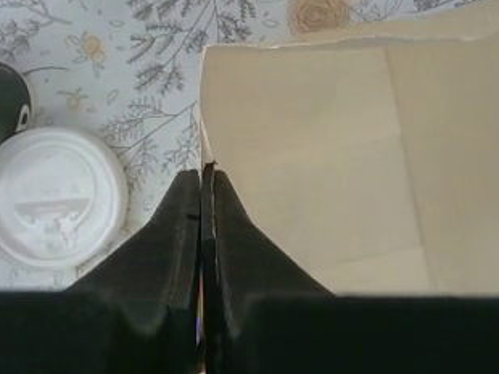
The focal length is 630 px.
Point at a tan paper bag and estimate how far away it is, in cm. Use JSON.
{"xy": [391, 170], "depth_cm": 37.3}
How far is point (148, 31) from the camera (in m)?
0.435
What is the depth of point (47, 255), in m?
0.421
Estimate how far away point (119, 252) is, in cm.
9.4
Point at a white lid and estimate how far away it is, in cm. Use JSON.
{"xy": [52, 194], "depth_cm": 42.1}
